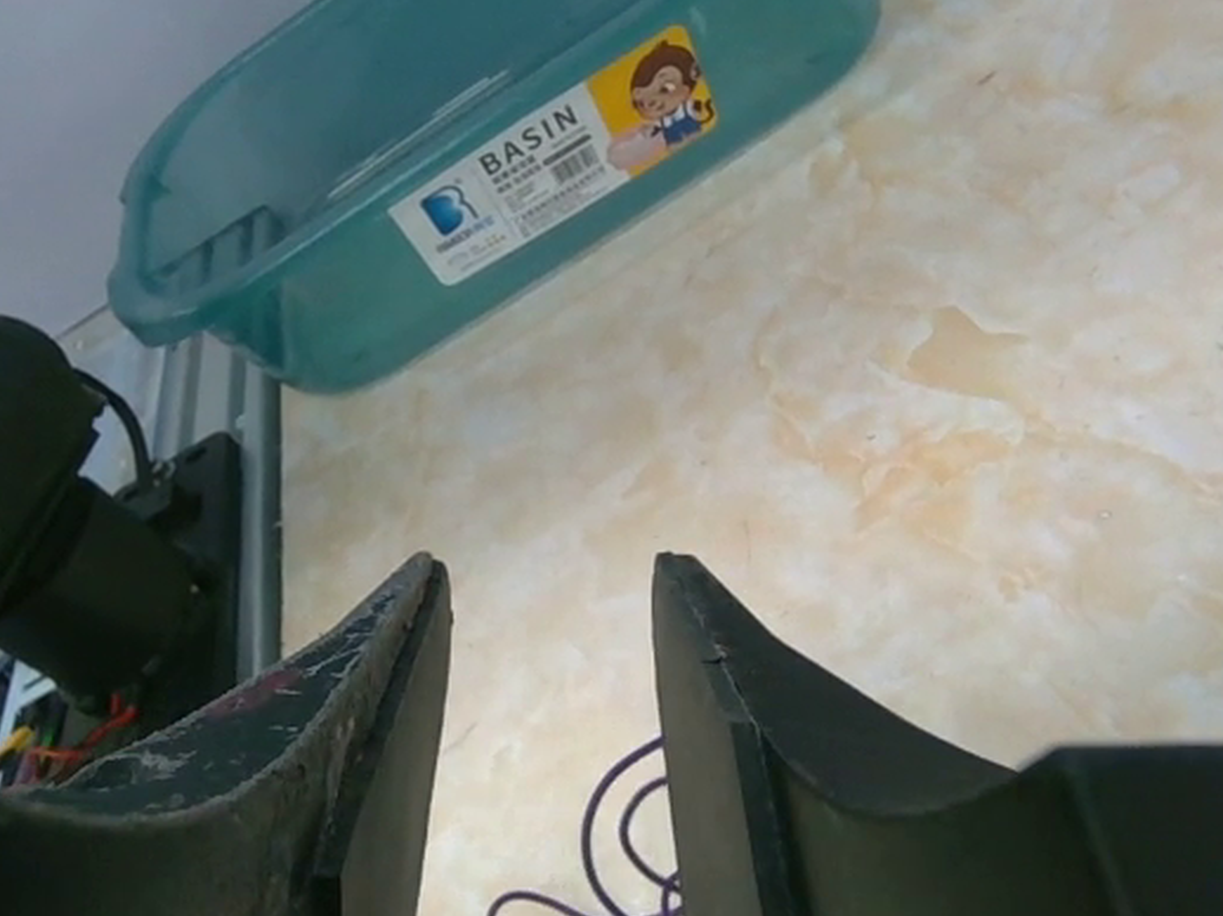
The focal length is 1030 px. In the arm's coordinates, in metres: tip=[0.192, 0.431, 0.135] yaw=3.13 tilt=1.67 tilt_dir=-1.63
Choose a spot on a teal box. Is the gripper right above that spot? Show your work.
Teal box: at (364, 234)
Going straight down, the gripper lands at: (805, 885)
Offset right in the image ≈ -0.106 m
Offset up in the image ≈ 0.225 m
Image right, in the arm's axes = (cos(yaw), sin(yaw)) = (cos(3.13), sin(3.13)) = (-1.000, 0.012)
Image up, in the arm's axes = (-sin(yaw), cos(yaw)) = (-0.012, -1.000)
Move = offset right × image right + offset up × image up = -0.106 × (-1.000, 0.012) + 0.225 × (-0.012, -1.000) = (0.103, -0.226) m
Target = tip + move = (0.192, 0.431) + (0.103, -0.226) = (0.295, 0.205) m
Distance to move = √(0.103² + (-0.226)²) = 0.248 m
Lined up (within 0.02 m)? 0.248 ≥ 0.02, so no
